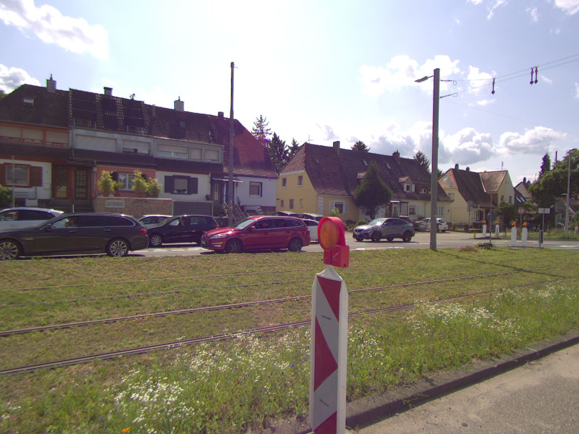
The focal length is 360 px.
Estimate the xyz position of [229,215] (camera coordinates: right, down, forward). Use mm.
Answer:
(-4335, -120, 25693)

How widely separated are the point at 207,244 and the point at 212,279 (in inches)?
198

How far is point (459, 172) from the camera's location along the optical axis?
2347 inches

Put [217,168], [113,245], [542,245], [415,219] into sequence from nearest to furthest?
[113,245]
[542,245]
[217,168]
[415,219]

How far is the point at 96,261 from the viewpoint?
32.0 ft

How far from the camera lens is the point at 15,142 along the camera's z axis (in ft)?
79.1

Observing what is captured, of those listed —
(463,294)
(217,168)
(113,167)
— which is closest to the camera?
(463,294)

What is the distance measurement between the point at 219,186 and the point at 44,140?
13614 mm

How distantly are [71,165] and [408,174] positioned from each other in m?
40.4

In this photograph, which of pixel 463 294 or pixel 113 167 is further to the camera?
pixel 113 167

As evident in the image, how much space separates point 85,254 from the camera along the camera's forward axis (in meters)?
11.8

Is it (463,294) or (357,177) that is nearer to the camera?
(463,294)

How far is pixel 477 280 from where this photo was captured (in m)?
9.65

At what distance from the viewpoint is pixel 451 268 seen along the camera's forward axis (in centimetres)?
1139

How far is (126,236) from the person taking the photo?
1172 cm

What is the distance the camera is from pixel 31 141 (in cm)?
2469

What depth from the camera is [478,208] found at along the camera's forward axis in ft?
184

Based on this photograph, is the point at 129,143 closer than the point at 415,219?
Yes

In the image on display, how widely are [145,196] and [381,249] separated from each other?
1582cm

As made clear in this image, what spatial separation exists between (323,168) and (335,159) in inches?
124

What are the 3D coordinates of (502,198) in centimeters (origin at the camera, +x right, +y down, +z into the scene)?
(3545, -293, 6145)

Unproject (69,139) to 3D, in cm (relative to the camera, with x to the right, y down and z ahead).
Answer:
(-1634, -554, 2581)

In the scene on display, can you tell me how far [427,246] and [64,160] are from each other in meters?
24.1
